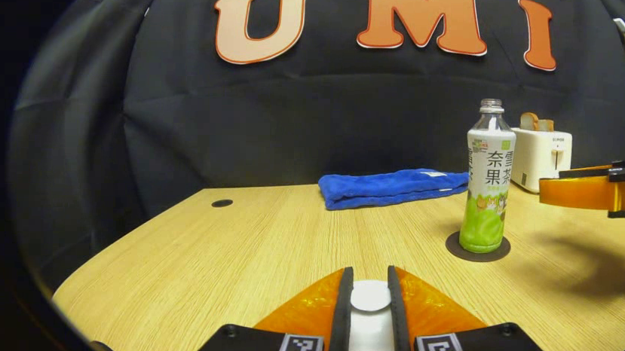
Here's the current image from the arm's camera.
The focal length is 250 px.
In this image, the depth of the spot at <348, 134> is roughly 23.7 inches.
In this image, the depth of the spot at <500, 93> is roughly 18.0 inches.
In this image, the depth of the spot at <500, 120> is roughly 7.8 inches.
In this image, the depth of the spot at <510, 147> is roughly 7.7 inches.
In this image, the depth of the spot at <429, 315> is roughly 3.3 inches.
